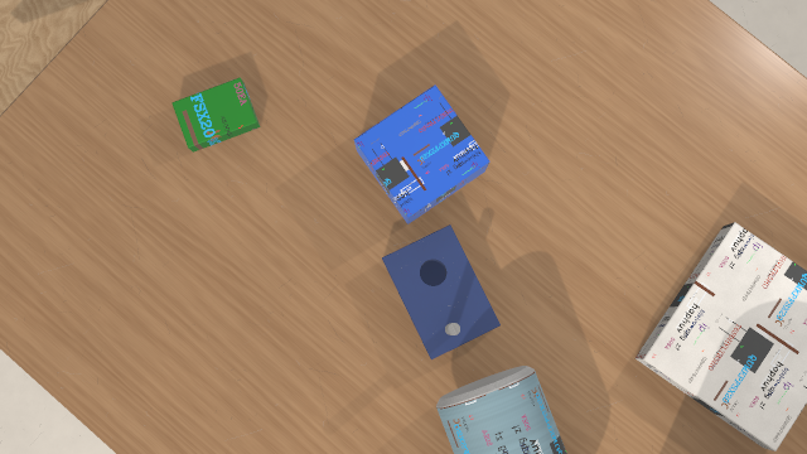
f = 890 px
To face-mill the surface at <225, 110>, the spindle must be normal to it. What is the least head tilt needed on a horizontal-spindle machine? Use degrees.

90

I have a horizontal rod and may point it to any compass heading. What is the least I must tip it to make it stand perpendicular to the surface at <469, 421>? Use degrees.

57

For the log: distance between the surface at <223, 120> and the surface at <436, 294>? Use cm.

20.7

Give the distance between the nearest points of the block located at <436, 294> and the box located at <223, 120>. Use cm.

14.0

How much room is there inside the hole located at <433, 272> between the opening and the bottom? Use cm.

1.6

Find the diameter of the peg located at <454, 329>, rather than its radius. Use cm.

0.9

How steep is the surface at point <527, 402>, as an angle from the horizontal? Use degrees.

36

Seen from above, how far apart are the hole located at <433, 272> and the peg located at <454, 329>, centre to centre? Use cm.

4.3

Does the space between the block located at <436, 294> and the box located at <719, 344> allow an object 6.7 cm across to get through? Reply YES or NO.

YES

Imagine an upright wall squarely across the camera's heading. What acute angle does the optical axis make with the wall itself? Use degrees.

7

